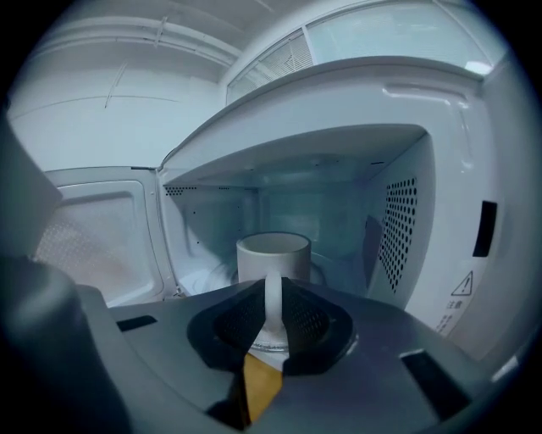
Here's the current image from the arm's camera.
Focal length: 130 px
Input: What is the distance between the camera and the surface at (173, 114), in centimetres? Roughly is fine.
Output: 98 cm
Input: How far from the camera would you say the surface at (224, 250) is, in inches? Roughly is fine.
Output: 12 in
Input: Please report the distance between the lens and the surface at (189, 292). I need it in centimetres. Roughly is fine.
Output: 17 cm
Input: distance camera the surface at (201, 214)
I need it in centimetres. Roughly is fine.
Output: 24 cm
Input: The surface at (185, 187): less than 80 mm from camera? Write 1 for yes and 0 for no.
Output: 0
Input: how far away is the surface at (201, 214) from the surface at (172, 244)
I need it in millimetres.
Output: 81 mm
